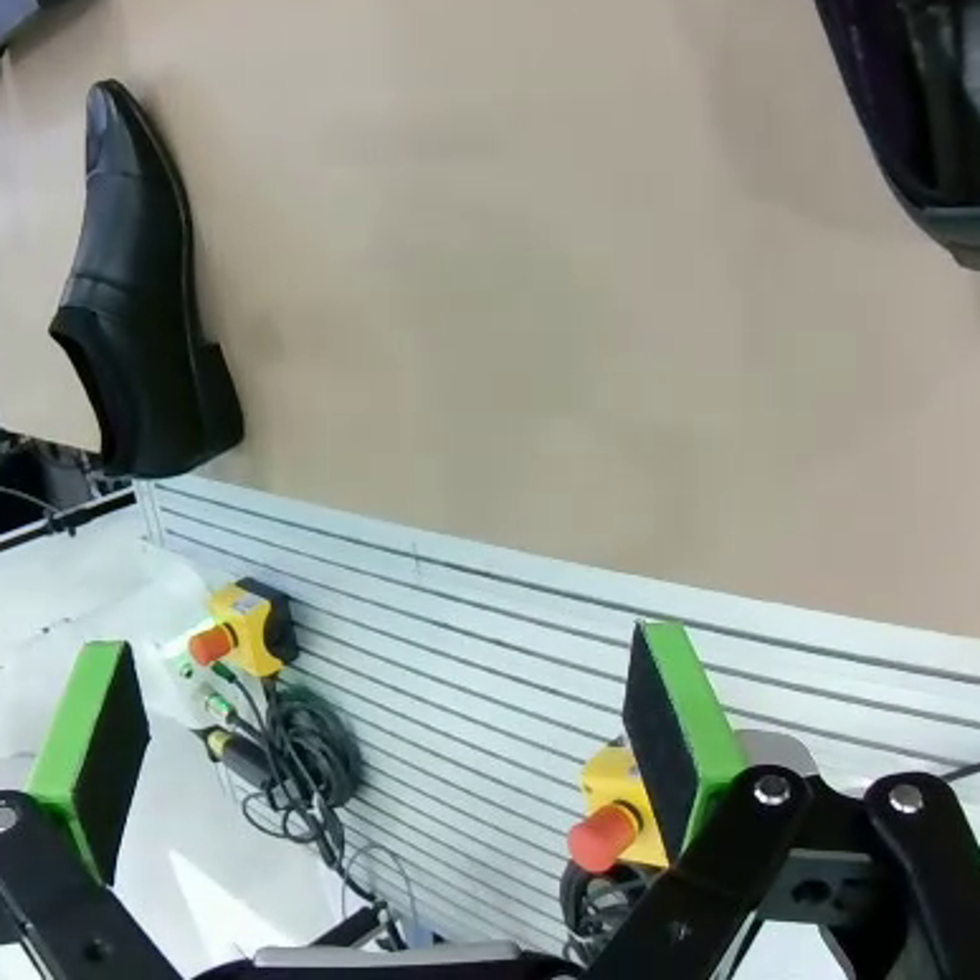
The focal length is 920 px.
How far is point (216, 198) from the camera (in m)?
0.575
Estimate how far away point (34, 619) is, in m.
1.244
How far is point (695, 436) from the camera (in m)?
0.366
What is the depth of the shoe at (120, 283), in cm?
61.3
